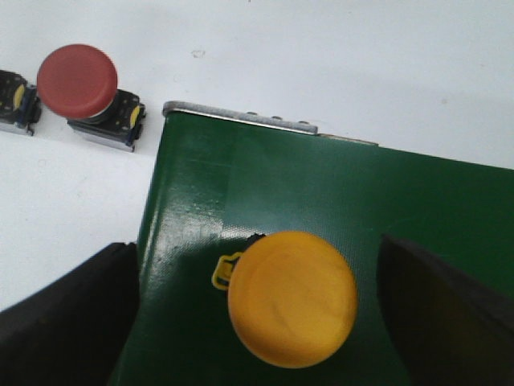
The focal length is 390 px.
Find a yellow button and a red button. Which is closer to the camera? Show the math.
Yellow button: pixel (293, 289), depth ≈ 11.1 cm
Red button: pixel (77, 78), depth ≈ 19.4 cm
Depths: 11.1 < 19.4
Closer to the camera: yellow button
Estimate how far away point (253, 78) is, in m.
0.282
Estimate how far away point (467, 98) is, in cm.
29.1
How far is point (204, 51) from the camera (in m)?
0.283
